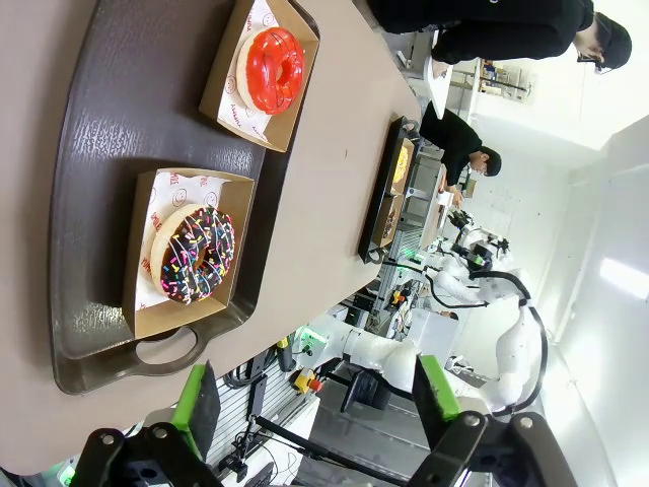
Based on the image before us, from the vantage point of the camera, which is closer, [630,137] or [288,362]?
[288,362]

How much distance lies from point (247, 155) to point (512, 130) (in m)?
4.60

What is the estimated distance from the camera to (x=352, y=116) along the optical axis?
0.63m

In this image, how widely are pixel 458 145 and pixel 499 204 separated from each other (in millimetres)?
2282

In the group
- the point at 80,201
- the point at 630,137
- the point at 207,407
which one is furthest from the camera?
the point at 630,137

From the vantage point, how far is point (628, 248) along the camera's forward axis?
2.41 meters

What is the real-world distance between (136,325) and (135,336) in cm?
1.9

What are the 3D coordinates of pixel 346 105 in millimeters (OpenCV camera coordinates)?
(38, -246, 598)

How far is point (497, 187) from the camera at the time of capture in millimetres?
4444

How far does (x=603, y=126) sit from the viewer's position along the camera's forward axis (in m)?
3.41

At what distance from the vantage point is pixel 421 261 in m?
2.93

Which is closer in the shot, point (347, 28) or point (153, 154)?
point (153, 154)

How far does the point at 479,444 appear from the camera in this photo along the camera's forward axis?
3.60 inches

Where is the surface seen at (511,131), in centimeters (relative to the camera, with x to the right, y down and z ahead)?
(236.7, -147.2, 406.0)

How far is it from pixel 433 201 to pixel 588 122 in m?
3.08

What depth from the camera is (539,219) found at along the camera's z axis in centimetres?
427.3

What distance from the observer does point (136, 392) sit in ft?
1.10
